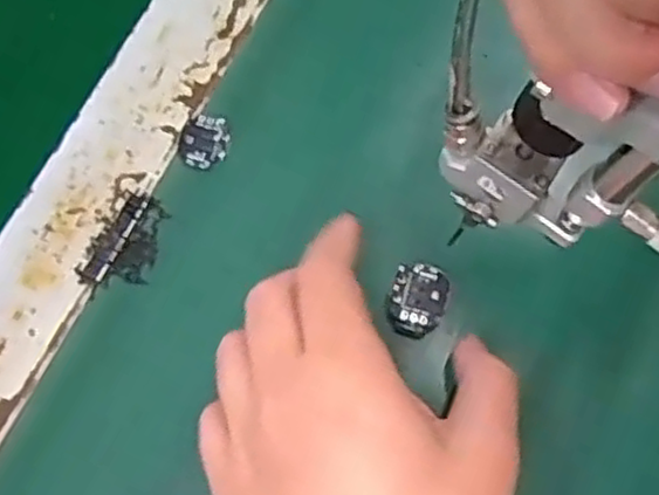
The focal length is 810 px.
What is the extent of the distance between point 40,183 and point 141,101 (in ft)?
0.186

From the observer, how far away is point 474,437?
26.6 cm

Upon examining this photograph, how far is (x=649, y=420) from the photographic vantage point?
0.345 metres

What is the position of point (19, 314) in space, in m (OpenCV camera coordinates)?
(-0.129, 0.028, 0.350)

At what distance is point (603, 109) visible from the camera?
169mm

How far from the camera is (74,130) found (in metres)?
0.371

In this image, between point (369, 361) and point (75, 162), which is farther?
point (75, 162)

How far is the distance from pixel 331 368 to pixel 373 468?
0.113 feet

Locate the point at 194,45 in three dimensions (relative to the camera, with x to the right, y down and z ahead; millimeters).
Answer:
(-62, -94, 377)

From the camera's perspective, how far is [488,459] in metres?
0.261

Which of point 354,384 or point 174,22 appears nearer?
point 354,384

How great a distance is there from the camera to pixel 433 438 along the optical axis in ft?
0.851

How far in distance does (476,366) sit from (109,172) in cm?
18.3

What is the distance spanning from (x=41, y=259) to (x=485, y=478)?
210 mm

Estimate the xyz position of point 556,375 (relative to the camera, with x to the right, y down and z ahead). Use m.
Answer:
(0.102, 0.057, 0.359)

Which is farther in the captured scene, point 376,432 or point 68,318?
point 68,318

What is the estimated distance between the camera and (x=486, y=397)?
282 mm

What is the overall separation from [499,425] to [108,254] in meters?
0.179

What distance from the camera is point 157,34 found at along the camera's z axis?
38.0cm

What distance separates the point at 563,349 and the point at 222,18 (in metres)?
0.219

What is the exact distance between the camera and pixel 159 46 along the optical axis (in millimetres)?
378
